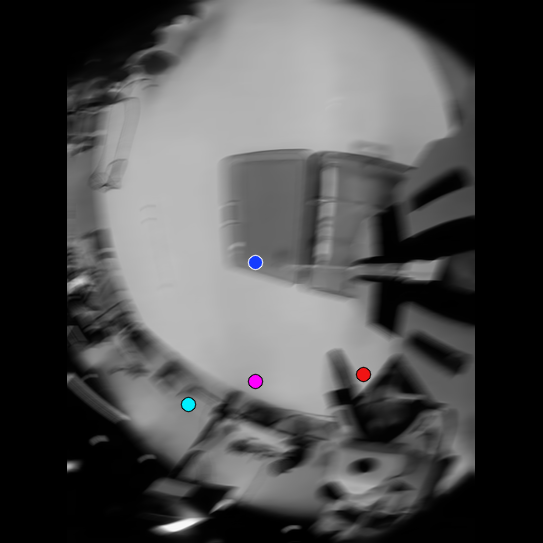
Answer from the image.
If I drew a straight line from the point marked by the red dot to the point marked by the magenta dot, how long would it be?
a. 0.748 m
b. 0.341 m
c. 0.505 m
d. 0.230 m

b

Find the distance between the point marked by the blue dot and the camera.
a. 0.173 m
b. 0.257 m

b

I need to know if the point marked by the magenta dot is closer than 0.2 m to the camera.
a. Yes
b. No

b

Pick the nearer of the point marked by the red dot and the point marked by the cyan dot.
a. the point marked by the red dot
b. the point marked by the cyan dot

a

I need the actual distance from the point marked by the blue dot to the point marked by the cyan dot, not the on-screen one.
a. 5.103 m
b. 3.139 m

a

